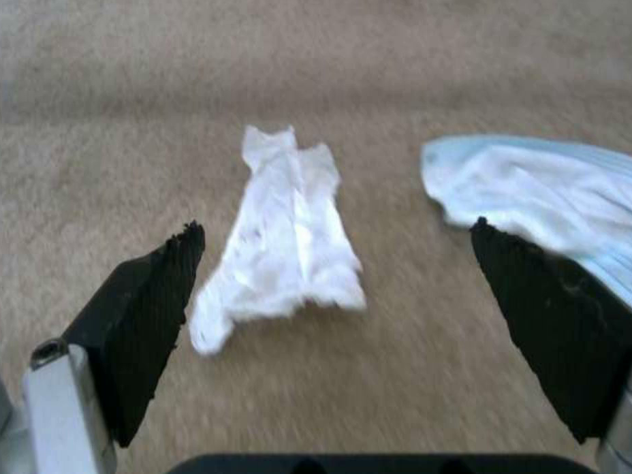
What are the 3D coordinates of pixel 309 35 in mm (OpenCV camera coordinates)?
(-6, -141, 309)

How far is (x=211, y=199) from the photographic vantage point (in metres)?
0.237

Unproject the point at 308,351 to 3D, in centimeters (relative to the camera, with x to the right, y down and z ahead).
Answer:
(-0.4, 4.9, 19.0)

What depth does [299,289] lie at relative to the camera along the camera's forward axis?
18.7cm

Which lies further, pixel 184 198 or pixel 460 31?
pixel 460 31

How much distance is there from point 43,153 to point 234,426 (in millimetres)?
236

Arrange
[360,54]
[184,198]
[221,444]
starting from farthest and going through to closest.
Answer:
[360,54] → [184,198] → [221,444]

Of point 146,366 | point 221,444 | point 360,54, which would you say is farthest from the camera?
point 360,54

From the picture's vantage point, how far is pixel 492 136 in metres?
0.225

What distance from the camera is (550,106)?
0.841 feet

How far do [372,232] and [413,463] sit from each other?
178 millimetres

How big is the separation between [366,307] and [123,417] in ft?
0.482

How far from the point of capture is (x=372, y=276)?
208 mm

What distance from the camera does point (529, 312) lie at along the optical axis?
0.301ft

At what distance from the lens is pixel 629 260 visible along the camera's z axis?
0.612ft

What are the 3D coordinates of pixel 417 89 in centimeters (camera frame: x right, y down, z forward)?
(8.4, -9.1, 27.3)

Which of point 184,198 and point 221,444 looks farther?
point 184,198

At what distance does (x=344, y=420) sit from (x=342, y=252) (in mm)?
71

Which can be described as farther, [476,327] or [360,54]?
[360,54]

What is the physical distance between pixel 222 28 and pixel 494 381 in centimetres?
31.5

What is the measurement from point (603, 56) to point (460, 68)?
0.114 meters

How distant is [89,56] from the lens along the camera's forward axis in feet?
1.029

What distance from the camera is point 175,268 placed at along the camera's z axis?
3.88 inches
